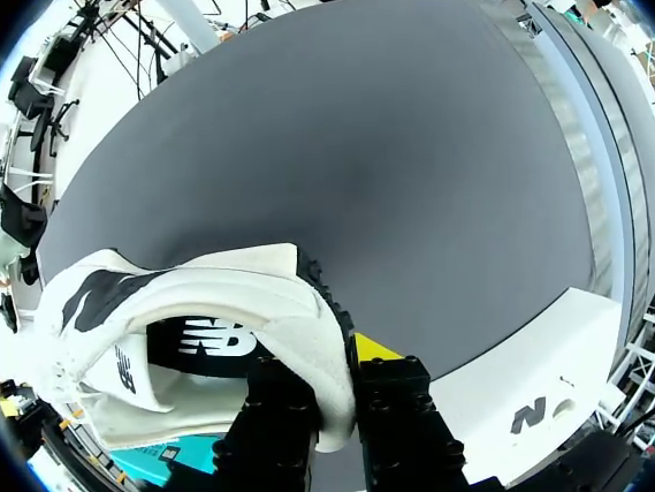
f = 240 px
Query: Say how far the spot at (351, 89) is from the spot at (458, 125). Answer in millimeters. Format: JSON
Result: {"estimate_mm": 166}
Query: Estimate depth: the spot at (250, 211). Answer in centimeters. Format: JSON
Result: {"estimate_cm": 32}
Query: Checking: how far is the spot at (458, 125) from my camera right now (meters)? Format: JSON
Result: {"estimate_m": 0.29}
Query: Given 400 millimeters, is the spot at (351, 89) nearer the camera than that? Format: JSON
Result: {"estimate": true}
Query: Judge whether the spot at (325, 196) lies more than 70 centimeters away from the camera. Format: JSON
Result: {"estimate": false}
